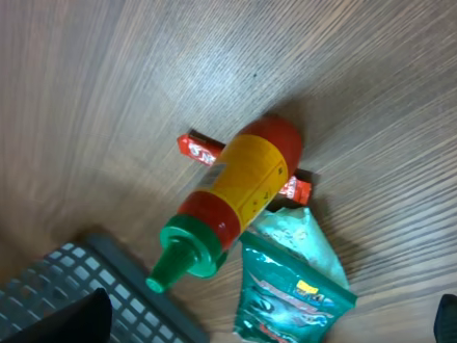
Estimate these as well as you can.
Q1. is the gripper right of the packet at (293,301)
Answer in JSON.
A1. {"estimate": false}

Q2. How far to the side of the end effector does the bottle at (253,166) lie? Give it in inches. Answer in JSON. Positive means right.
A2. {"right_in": -0.6}

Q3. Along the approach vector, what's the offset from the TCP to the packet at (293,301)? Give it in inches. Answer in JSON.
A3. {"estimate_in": 8.9}

